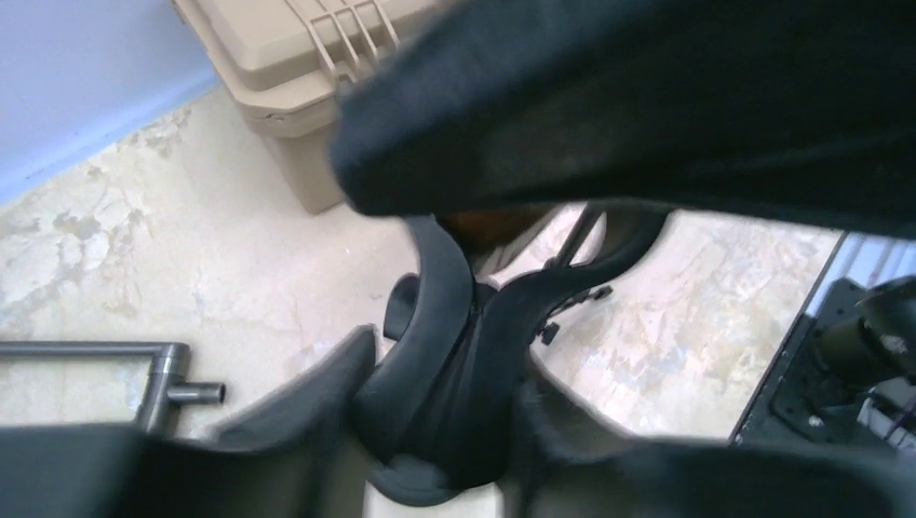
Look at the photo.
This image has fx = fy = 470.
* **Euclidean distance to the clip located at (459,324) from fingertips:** 4.7cm
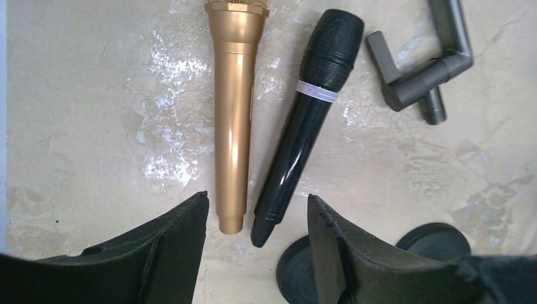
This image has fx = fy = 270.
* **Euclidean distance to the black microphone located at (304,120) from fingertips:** 11.3cm
